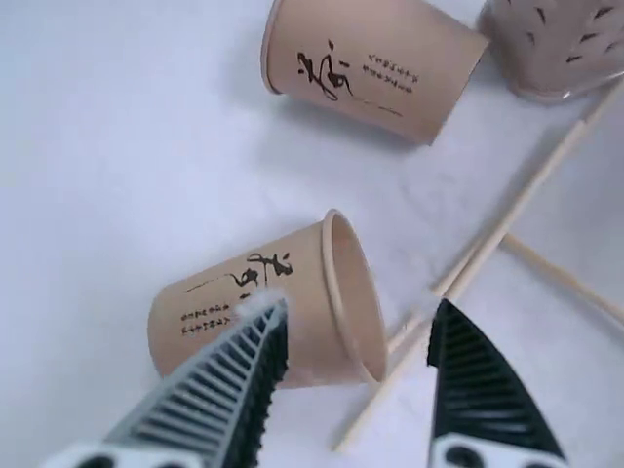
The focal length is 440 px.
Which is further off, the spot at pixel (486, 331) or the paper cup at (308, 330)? The spot at pixel (486, 331).
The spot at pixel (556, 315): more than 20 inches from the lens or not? No.
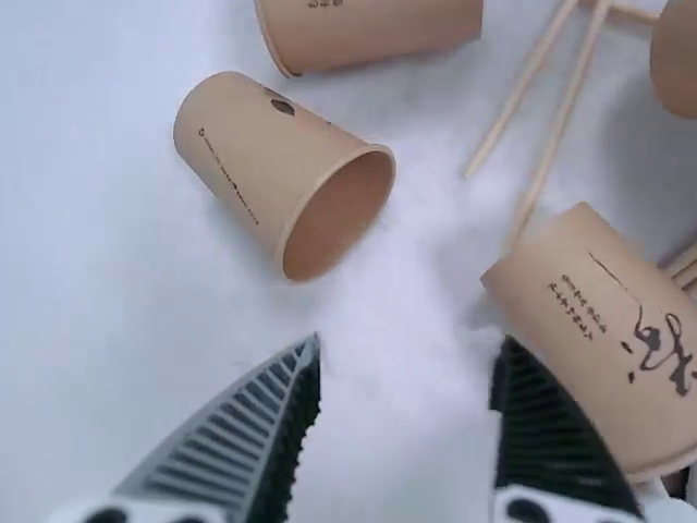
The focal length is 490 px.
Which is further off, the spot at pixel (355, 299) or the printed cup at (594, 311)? The spot at pixel (355, 299).
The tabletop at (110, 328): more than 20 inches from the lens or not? No.
